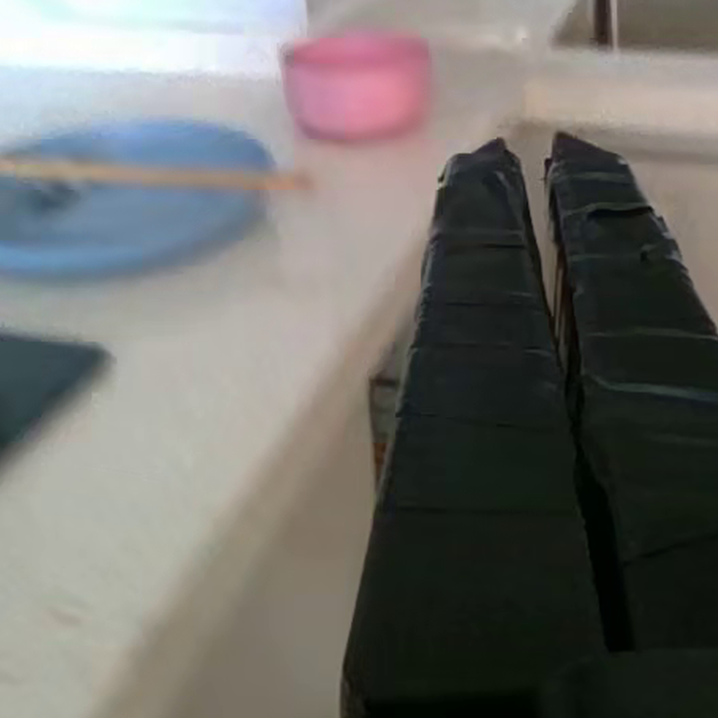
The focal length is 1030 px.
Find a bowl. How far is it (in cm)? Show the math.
Location: (358, 73)
Opposite edges: (285, 86), (430, 86)
Span in the image = 430 − 285 = 145 px
True span ≈ 10.8 cm
Distance from the camera = focal length × true span / span in the image = 1030 × 10.8 / 145 = 76.7 cm
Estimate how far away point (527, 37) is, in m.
1.00
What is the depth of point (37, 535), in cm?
38.4
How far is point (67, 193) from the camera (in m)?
0.66
